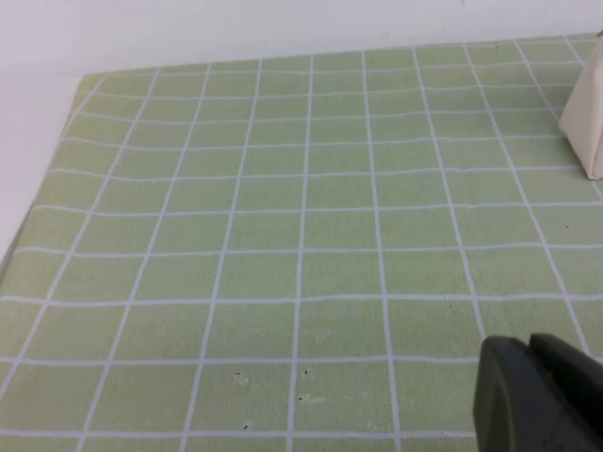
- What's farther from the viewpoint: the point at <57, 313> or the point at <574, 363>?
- The point at <57, 313>.
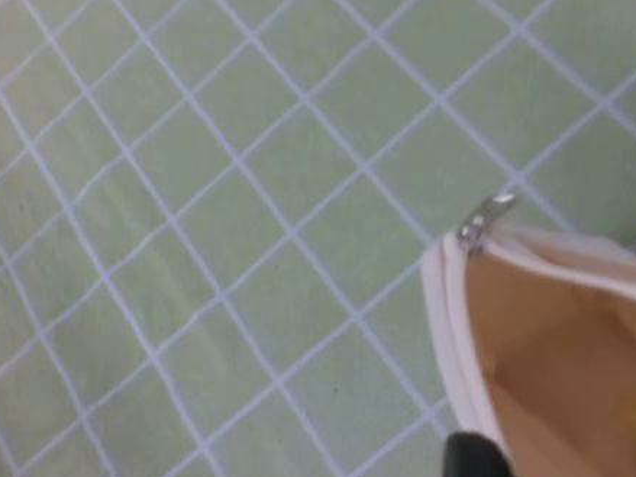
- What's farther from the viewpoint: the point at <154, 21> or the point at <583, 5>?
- The point at <154, 21>.
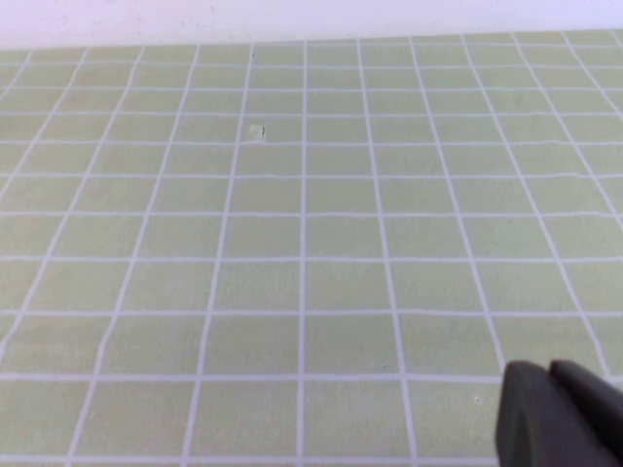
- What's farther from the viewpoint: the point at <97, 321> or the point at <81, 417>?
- The point at <97, 321>.
